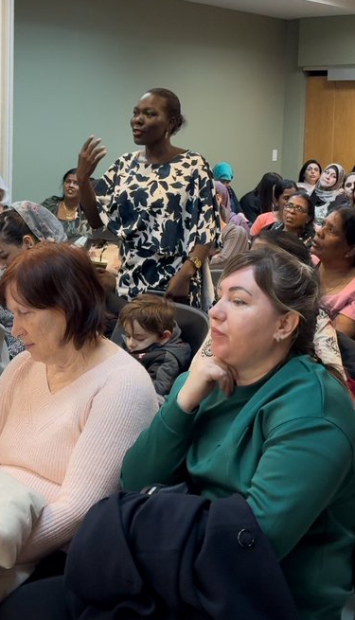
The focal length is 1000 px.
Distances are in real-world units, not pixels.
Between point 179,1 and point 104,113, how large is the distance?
175cm

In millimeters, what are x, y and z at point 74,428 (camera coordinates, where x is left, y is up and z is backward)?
(223, -254, -2183)

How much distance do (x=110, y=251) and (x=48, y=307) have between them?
255 centimetres

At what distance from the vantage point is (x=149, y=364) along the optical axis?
340cm

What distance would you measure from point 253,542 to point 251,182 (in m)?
10.9

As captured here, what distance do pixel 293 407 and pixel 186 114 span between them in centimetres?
970

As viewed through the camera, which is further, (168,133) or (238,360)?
(168,133)

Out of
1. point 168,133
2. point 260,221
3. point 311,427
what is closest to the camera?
point 311,427

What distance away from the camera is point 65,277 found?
225cm

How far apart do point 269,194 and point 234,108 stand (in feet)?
13.0

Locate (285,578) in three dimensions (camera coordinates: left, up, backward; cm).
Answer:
(-18, -45, -174)

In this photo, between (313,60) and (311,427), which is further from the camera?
(313,60)

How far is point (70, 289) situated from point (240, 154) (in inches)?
394

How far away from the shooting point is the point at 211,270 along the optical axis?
17.7ft

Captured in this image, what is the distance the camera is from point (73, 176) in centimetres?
813

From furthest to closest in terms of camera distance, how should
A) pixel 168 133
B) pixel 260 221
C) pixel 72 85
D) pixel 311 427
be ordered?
pixel 72 85 → pixel 260 221 → pixel 168 133 → pixel 311 427

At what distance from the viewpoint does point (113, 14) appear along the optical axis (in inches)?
396

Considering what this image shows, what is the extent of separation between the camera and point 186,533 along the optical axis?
5.54 ft

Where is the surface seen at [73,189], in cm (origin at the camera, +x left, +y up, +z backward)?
(83, 96, -792)

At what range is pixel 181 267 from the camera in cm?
400

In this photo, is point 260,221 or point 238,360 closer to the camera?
point 238,360

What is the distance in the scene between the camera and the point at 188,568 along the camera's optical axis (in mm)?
1665

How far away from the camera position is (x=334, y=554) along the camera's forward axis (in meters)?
1.83
